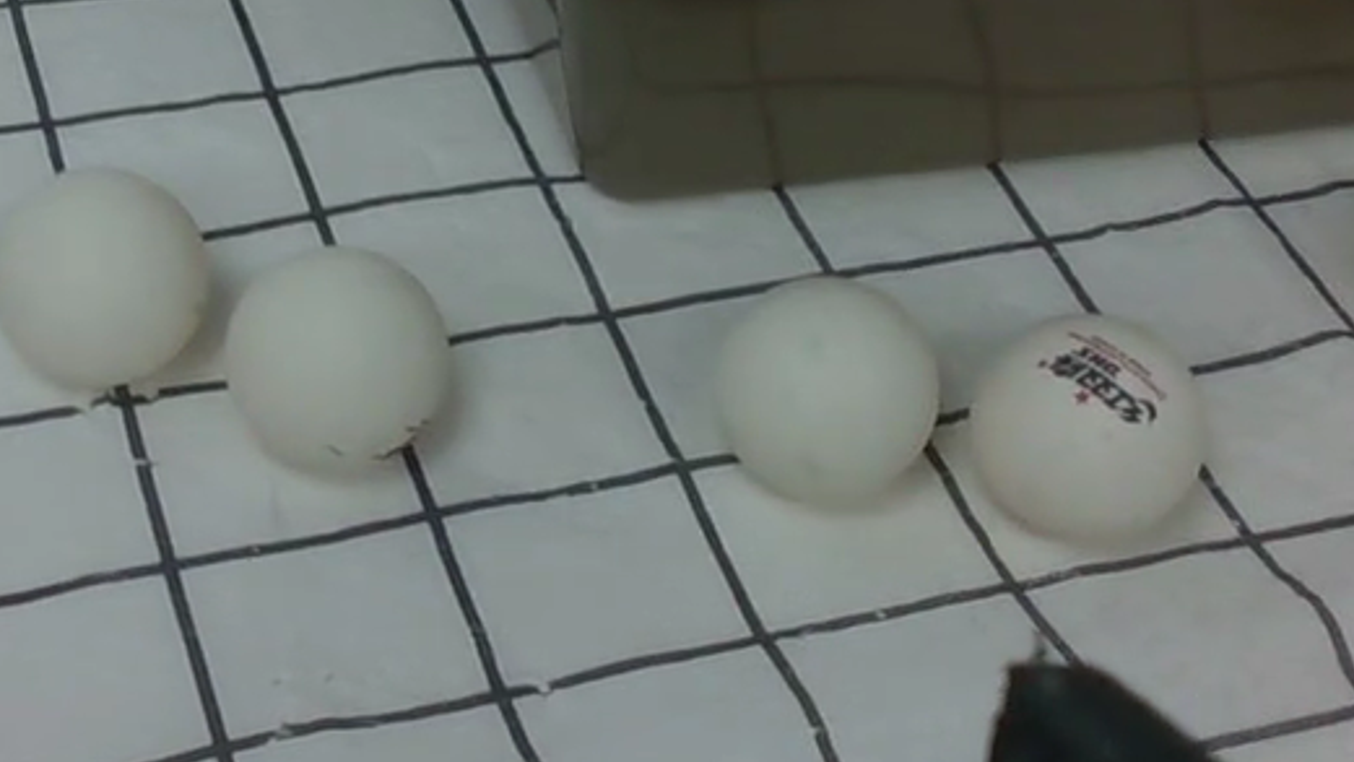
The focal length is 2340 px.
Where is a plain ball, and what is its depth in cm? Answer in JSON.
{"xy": [830, 365], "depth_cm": 41.4}
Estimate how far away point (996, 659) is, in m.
0.413
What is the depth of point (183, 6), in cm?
52.4
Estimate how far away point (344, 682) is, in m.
0.399
